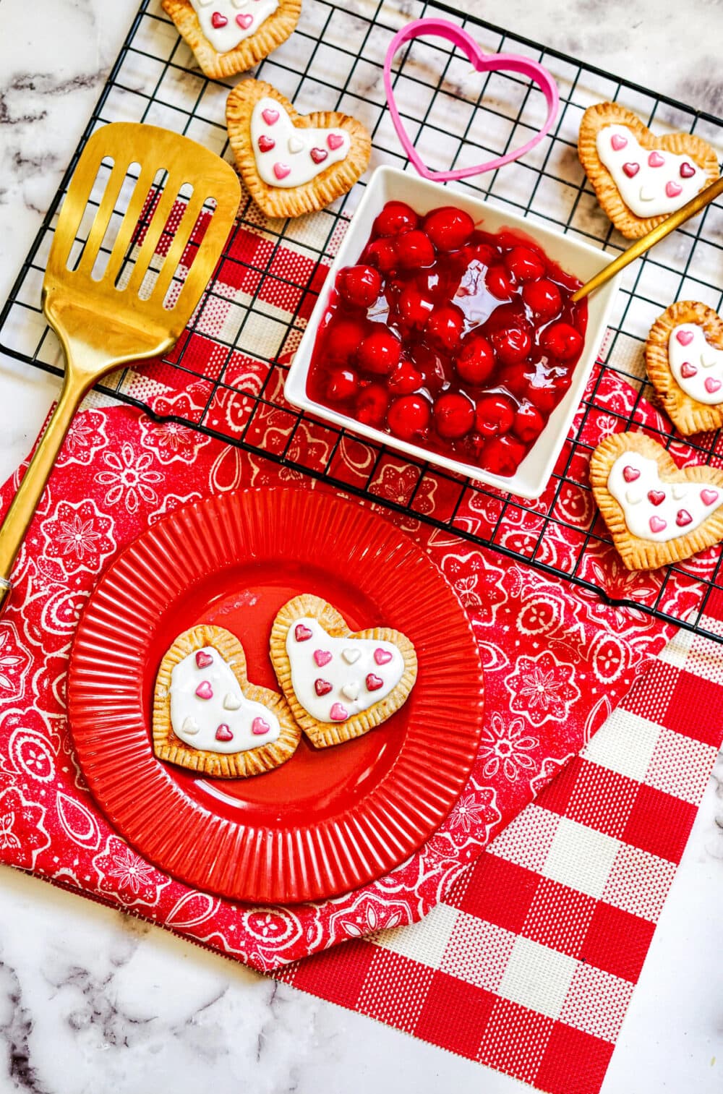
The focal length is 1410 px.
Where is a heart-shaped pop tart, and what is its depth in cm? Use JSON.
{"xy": [217, 710], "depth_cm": 73.9}
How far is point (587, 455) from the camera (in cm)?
77.4
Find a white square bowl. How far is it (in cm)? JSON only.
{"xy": [484, 220], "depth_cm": 72.3}
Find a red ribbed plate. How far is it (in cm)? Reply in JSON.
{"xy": [314, 787], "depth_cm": 75.6}
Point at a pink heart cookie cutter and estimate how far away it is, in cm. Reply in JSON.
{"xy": [480, 67], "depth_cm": 75.7}
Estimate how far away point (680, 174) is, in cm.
77.2
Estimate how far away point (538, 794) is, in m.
0.768
